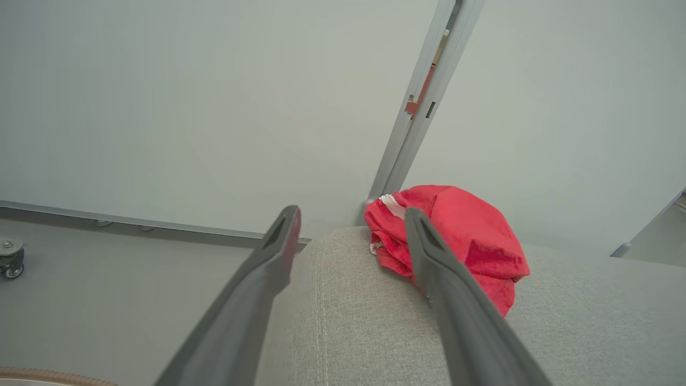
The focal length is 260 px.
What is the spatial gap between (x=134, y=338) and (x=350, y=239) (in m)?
0.474

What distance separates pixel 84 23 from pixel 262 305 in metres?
0.610

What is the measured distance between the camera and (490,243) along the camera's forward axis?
0.247 meters

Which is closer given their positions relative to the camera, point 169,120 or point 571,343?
point 571,343

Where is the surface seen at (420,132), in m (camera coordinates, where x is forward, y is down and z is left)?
(0.592, -0.135, -0.176)

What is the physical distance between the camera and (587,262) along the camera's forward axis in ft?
1.420

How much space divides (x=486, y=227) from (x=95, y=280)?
0.760 meters

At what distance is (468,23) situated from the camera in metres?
0.483

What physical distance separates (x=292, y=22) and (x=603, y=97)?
2.332ft

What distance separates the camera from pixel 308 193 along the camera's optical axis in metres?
0.643

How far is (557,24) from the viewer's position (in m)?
0.489

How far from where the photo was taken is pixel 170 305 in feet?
1.813

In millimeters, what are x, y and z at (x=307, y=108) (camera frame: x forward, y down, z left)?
(532, -171, 72)

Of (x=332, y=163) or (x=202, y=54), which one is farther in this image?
(x=332, y=163)

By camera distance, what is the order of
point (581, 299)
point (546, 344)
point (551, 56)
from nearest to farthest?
point (546, 344), point (581, 299), point (551, 56)

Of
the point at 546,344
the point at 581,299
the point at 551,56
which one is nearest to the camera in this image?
the point at 546,344

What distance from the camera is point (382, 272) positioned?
0.313 m

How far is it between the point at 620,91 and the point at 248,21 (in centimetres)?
82.4

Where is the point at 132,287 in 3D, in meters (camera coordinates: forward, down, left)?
(0.561, 0.210, 0.464)

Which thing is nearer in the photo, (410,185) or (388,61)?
(388,61)

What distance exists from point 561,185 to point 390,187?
0.489 m

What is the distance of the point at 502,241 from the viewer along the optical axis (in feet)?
0.848

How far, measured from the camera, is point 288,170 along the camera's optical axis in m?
0.602
